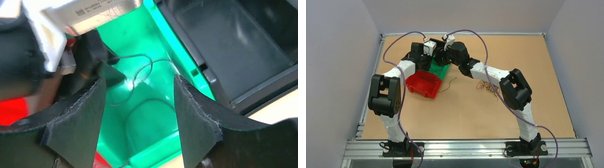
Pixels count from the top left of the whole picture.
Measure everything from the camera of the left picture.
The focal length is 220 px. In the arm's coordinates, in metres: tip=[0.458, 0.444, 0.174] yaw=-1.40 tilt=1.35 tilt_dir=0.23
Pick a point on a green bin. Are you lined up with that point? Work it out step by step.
Green bin: pixel (154, 126)
Going straight down, the gripper lands at: (170, 117)
Gap right in the picture ≈ -0.021 m
Gap up in the picture ≈ -0.009 m
Picture right, in the arm's axes = (cos(yaw), sin(yaw)) = (cos(-1.40), sin(-1.40)) = (0.170, -0.985)
Picture up, in the arm's axes = (-sin(yaw), cos(yaw)) = (0.985, 0.170)
Move = gap right × picture right + gap up × picture up = -0.021 × (0.170, -0.985) + (-0.009) × (0.985, 0.170) = (-0.012, 0.019) m
Target = tip + move = (0.458, 0.444) + (-0.012, 0.019) = (0.446, 0.463) m
Length of the move = √((-0.012)² + 0.019²) = 0.022 m
Lined up (within 0.02 m)? 0.022 ≥ 0.02, so no
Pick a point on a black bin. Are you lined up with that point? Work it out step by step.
Black bin: pixel (227, 30)
Going straight down, the gripper lands at: (170, 117)
Gap right in the picture ≈ 0.086 m
Gap up in the picture ≈ 0.109 m
Picture right, in the arm's axes = (cos(yaw), sin(yaw)) = (cos(-1.40), sin(-1.40)) = (0.170, -0.985)
Picture up, in the arm's axes = (-sin(yaw), cos(yaw)) = (0.985, 0.170)
Move = gap right × picture right + gap up × picture up = 0.086 × (0.170, -0.985) + 0.109 × (0.985, 0.170) = (0.122, -0.066) m
Target = tip + move = (0.458, 0.444) + (0.122, -0.066) = (0.580, 0.378) m
Length of the move = √(0.122² + (-0.066)²) = 0.139 m
Lined up (within 0.02 m)? 0.139 ≥ 0.02, so no
